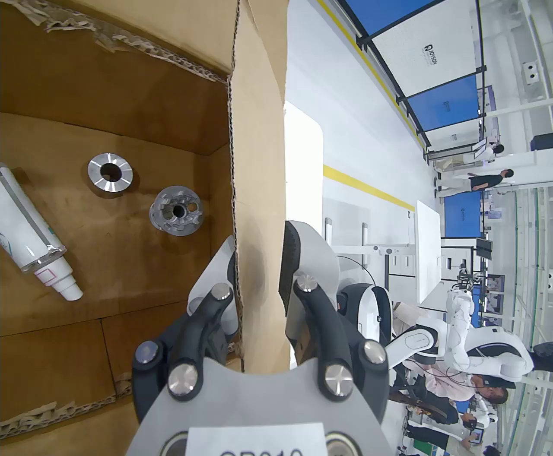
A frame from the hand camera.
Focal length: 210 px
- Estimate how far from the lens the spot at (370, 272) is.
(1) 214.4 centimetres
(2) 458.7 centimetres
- (1) 214.4 centimetres
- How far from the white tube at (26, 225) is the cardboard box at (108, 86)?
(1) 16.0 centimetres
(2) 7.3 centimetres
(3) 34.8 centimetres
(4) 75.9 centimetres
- (1) 16.0 centimetres
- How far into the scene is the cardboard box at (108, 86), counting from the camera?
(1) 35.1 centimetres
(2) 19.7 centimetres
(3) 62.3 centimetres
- (2) 19.7 centimetres
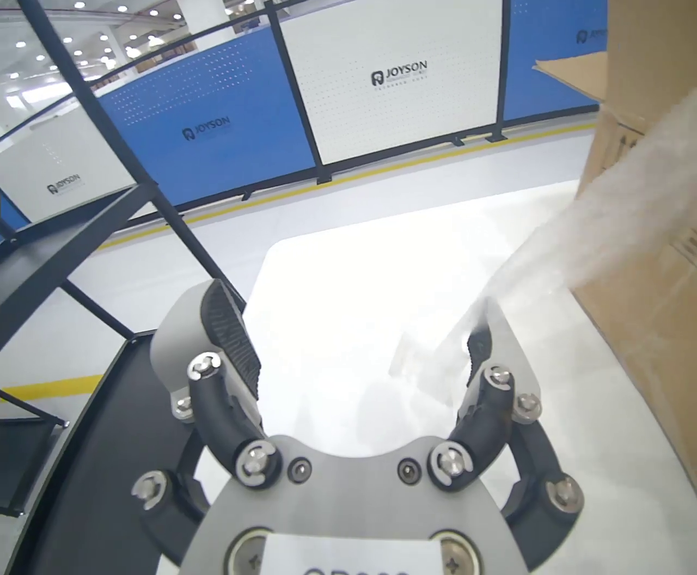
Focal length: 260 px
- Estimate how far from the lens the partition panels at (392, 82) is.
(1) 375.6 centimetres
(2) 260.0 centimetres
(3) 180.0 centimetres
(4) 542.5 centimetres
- (3) 180.0 centimetres
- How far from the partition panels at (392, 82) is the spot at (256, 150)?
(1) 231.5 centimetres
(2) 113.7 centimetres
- (2) 113.7 centimetres
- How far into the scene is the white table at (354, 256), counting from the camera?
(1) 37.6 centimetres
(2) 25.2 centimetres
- (1) 37.6 centimetres
